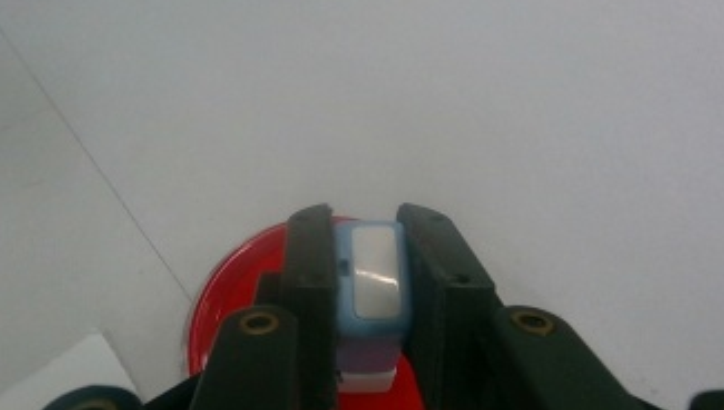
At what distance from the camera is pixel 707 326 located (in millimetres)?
153

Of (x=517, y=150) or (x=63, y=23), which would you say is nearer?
(x=517, y=150)

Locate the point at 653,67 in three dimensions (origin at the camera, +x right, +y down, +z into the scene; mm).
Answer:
(125, -59, 220)

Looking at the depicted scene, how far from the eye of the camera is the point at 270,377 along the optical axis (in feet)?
0.193

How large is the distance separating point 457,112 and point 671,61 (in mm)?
102

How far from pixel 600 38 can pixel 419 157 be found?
113mm

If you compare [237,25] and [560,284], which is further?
[237,25]

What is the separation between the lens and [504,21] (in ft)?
0.769

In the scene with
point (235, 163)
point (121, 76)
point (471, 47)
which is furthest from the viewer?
point (471, 47)

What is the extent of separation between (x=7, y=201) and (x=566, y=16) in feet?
0.826

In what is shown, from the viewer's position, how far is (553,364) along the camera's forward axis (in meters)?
0.064

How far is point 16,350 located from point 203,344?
0.211 feet

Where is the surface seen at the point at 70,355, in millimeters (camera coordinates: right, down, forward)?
(-87, 45, 135)

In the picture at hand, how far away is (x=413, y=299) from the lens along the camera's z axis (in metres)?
0.088

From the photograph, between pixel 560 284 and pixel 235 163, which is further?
pixel 235 163

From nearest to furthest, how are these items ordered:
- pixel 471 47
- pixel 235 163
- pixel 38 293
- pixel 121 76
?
1. pixel 38 293
2. pixel 235 163
3. pixel 121 76
4. pixel 471 47

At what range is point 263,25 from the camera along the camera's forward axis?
0.225 metres

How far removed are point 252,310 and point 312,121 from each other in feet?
0.426

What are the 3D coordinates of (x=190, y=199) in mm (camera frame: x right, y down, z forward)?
(-62, -2, 169)

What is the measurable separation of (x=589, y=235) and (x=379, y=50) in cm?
11.6

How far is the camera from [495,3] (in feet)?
0.795

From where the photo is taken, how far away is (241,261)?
0.140 meters

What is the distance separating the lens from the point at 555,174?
184mm
